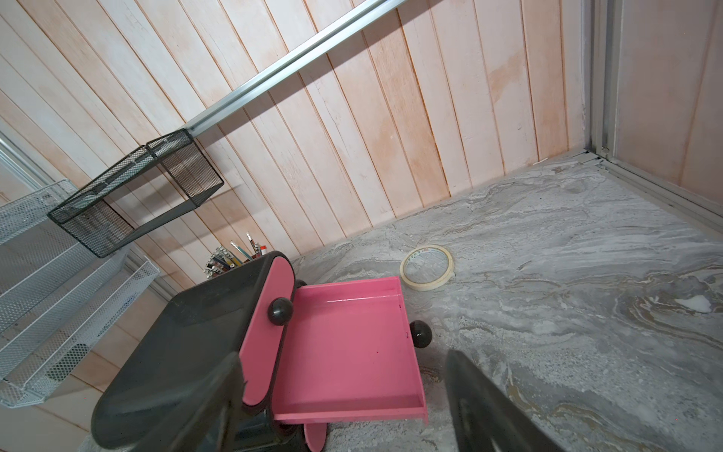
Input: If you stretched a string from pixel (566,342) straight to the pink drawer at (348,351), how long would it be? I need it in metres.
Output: The distance of pixel (566,342) from the pink drawer at (348,351) is about 0.249 m.
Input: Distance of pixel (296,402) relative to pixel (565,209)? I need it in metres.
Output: Measured in 3D, the distance from pixel (565,209) to pixel (296,402) is 0.480 m.
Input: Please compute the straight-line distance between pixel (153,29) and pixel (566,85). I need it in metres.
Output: In the real scene, pixel (153,29) and pixel (566,85) are separated by 0.799 m, point to point.
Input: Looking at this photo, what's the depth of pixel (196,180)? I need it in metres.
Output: Pixel (196,180) sits 0.613 m from the camera.
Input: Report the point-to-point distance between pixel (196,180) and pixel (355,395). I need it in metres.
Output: Taking depth into account, pixel (196,180) and pixel (355,395) are 0.571 m apart.
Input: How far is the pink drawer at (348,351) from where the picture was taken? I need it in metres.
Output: The pink drawer at (348,351) sits 0.326 m from the camera.
